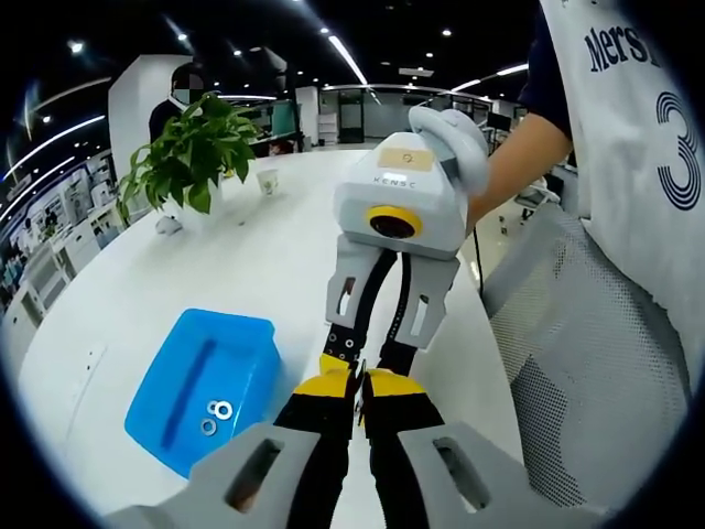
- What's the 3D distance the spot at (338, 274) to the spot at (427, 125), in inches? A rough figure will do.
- 4 in
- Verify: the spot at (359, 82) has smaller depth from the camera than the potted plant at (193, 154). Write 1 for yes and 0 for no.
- 0
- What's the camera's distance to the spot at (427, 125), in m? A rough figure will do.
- 0.11 m
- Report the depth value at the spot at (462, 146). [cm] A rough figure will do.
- 10 cm
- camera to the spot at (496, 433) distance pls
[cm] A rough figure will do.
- 14 cm
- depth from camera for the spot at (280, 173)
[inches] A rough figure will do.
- 38 in
